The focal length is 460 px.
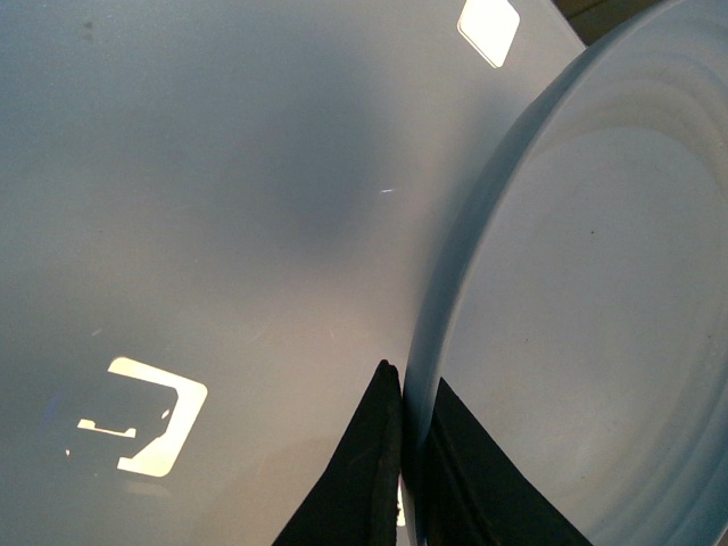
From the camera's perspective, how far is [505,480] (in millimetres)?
68

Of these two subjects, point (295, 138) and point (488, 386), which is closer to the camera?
point (488, 386)

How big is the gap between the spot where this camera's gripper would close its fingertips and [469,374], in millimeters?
30

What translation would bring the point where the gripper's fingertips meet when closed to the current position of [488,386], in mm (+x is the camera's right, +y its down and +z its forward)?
(27, 9, 27)

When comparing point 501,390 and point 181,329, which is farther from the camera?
point 181,329

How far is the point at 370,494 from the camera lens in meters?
0.064

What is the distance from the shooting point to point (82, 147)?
0.275 m

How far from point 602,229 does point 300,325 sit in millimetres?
251

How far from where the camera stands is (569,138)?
124mm

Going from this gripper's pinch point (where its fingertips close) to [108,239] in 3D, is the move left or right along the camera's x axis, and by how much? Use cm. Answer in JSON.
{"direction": "left", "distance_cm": 16.9}

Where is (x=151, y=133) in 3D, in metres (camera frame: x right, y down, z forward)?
(-0.138, -0.095, 0.295)

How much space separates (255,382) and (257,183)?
147 millimetres

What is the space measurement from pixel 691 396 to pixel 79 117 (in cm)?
35.4

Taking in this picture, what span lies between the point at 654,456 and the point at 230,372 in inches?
10.15

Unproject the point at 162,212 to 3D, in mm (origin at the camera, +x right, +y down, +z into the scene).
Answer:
(-134, -45, 300)

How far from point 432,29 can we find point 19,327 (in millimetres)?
400

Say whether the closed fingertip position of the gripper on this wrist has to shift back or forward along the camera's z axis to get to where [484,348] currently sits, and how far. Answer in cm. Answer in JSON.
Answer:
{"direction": "forward", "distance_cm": 2.3}

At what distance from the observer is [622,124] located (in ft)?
0.436

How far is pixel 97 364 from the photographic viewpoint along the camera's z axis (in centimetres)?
28.2

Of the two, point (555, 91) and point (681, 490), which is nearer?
point (555, 91)

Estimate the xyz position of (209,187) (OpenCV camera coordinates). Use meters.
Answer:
(-0.107, -0.064, 0.316)

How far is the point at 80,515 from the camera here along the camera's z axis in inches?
10.96

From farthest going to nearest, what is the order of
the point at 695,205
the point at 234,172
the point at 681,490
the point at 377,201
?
the point at 377,201 > the point at 234,172 > the point at 681,490 > the point at 695,205

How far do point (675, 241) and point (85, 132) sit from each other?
0.313m

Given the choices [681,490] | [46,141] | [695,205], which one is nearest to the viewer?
[695,205]

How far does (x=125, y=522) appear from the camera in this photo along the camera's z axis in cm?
29.2

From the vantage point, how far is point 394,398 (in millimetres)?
84
